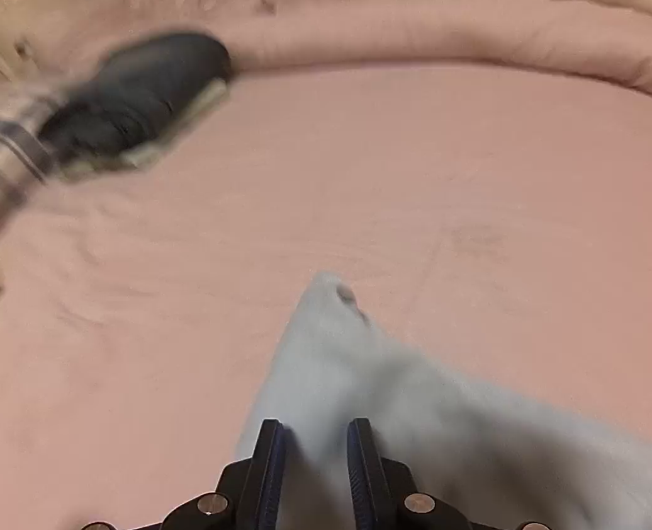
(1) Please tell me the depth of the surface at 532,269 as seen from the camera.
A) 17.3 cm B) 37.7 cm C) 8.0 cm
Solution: A) 17.3 cm
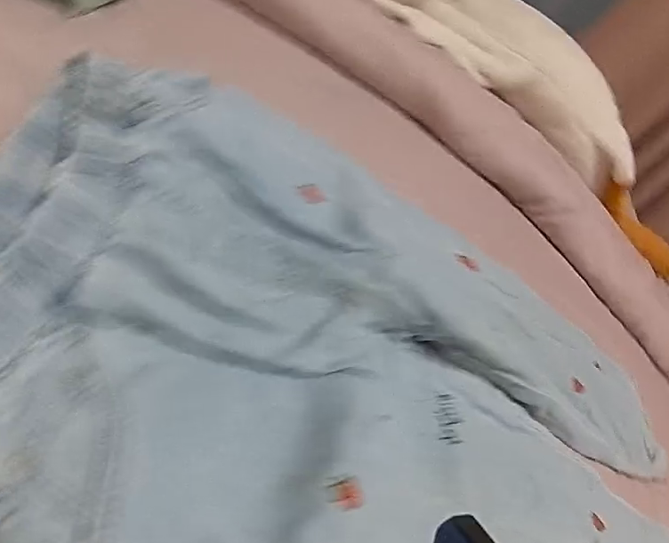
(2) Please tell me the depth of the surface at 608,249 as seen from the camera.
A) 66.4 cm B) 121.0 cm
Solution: A) 66.4 cm
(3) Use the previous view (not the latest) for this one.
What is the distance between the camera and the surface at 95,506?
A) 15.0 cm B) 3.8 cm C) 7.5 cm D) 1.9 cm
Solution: A) 15.0 cm
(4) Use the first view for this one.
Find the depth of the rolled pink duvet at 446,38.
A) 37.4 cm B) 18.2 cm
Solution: A) 37.4 cm
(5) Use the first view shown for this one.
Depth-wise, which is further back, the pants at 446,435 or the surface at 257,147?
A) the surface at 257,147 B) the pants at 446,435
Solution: A) the surface at 257,147
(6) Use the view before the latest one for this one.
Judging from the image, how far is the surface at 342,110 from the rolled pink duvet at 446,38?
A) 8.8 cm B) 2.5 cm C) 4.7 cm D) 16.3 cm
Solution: D) 16.3 cm
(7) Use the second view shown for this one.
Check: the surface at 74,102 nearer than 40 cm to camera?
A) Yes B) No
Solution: A) Yes
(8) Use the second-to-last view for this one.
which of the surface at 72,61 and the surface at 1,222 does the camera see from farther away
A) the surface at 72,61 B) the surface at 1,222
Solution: A) the surface at 72,61
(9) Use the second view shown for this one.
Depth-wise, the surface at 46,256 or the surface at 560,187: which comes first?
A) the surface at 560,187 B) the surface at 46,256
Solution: B) the surface at 46,256
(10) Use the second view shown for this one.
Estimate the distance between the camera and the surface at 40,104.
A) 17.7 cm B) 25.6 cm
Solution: B) 25.6 cm
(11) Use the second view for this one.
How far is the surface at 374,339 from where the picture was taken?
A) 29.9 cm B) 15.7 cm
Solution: A) 29.9 cm
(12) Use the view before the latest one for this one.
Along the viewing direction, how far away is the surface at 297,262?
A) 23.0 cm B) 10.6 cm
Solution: A) 23.0 cm
